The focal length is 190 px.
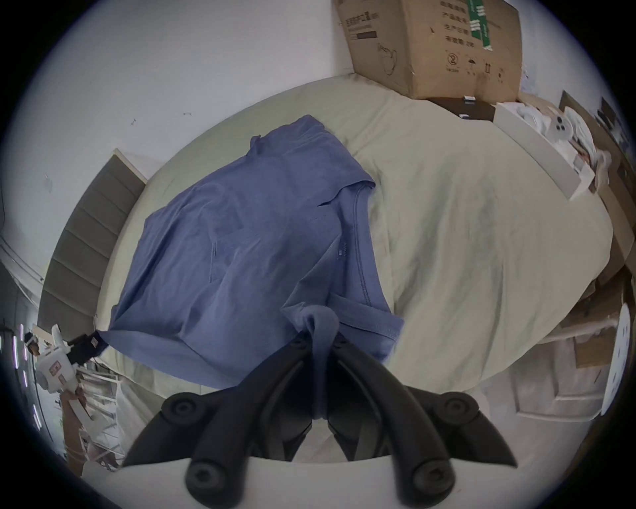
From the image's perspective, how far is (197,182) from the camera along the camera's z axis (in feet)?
1.32

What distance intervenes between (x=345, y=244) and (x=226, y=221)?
0.653 feet

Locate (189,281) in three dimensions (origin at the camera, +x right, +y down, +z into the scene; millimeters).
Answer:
(-207, 43, 257)

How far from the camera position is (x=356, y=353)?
0.259 ft

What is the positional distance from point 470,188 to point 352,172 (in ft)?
0.58

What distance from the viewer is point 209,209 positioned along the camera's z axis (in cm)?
32.0

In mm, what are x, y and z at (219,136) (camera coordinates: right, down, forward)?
(-408, -488, 608)

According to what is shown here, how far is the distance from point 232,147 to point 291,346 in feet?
1.95

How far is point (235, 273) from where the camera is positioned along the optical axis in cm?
21.6

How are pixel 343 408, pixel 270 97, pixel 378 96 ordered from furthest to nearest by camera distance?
pixel 270 97
pixel 378 96
pixel 343 408

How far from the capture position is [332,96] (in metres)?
0.48

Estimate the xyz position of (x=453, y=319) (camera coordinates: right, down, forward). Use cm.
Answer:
(13.0, 6.2, 14.3)

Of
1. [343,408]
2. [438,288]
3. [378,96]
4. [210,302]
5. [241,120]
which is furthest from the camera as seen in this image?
[241,120]

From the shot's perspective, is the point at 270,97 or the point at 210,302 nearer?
the point at 210,302

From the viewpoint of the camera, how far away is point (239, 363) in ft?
0.54

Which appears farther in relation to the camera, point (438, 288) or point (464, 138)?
point (464, 138)

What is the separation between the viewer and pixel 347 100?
1.411ft

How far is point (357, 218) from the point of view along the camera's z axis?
0.22m

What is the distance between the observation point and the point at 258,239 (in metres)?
0.24

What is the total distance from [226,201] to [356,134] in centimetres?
28.3

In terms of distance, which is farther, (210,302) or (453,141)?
(453,141)

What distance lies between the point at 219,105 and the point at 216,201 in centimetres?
88.1

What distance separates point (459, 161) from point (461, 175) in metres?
0.04
